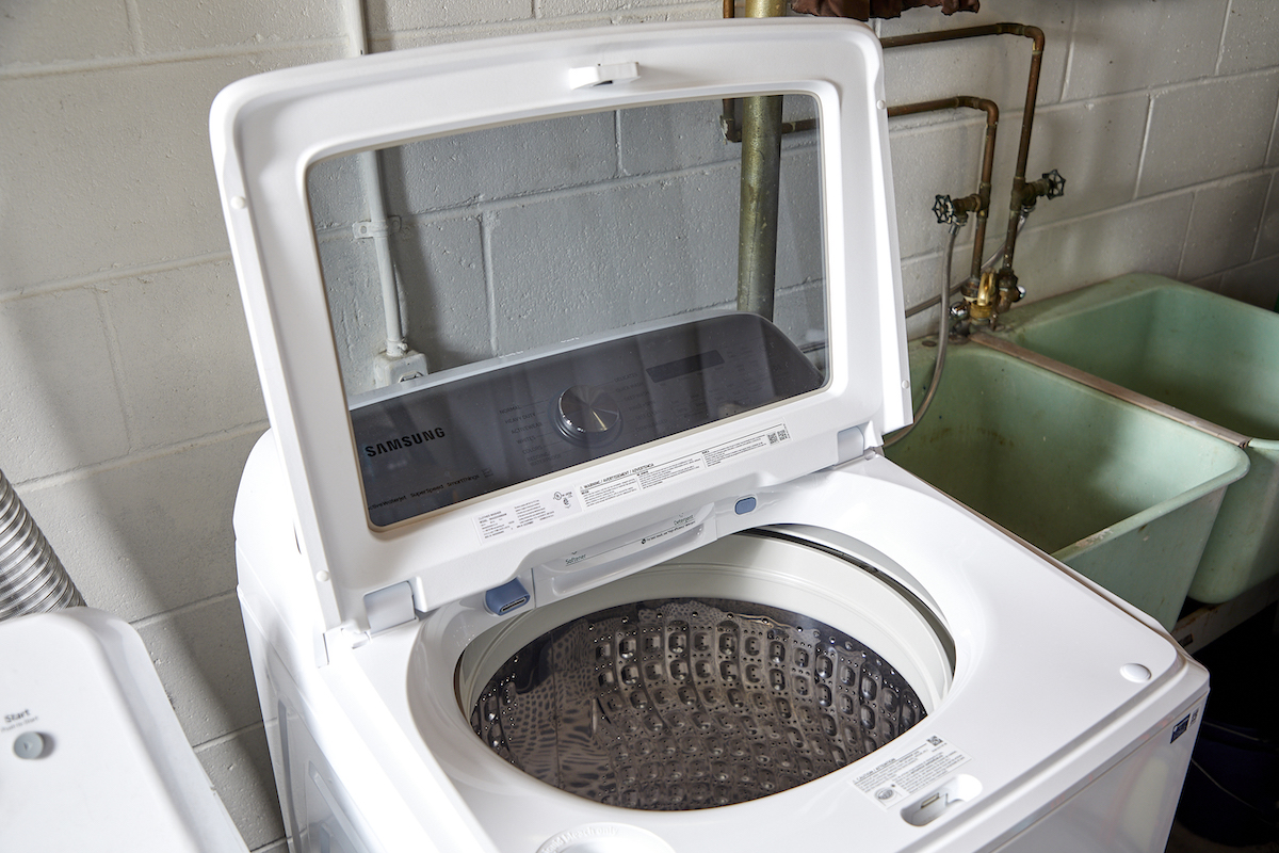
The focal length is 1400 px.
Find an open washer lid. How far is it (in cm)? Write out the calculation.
Location: (554, 300)
Edge pixels: (262, 386), (891, 197)
Size in the image = sqrt((891 - 262)^2 + (386 - 197)^2) = 657 px
Physical size: about 59.3 cm
Distance = focal length * physical size / size in the image = 1400 * 59.3 / 657 = 126.4 cm
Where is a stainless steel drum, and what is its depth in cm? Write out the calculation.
Location: (690, 705)
Edge pixels: (471, 717), (916, 697)
Size in the image = sqrt((916 - 471)^2 + (717 - 697)^2) = 445 px
Physical size: about 44.1 cm
Distance = focal length * physical size / size in the image = 1400 * 44.1 / 445 = 138.7 cm
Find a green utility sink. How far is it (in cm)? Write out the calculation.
Location: (1072, 472)
Edge pixels: (913, 385), (1204, 541)
Size in the image = sqrt((1204 - 913)^2 + (541 - 385)^2) = 330 px
Physical size: about 46.5 cm
Distance = focal length * physical size / size in the image = 1400 * 46.5 / 330 = 197.3 cm
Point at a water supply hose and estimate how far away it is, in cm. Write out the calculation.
Location: (940, 345)
Edge pixels: (891, 445), (958, 223)
Size in the image = sqrt((958 - 891)^2 + (445 - 223)^2) = 232 px
Physical size: about 31.9 cm
Distance = focal length * physical size / size in the image = 1400 * 31.9 / 232 = 192.5 cm
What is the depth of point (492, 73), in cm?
115.5
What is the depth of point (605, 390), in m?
1.317
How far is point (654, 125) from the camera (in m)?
1.274
